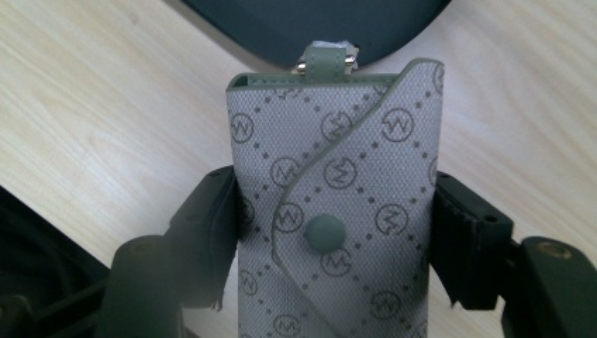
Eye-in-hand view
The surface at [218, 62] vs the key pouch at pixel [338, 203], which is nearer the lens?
The key pouch at pixel [338, 203].
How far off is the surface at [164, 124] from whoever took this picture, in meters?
About 0.194 m.
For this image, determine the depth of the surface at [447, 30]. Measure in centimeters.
About 16.9 cm.
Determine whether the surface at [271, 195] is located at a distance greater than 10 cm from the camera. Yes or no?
No.
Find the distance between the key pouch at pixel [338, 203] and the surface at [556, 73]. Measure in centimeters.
About 17.7 cm.
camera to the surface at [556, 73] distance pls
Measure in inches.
About 6.7 in.
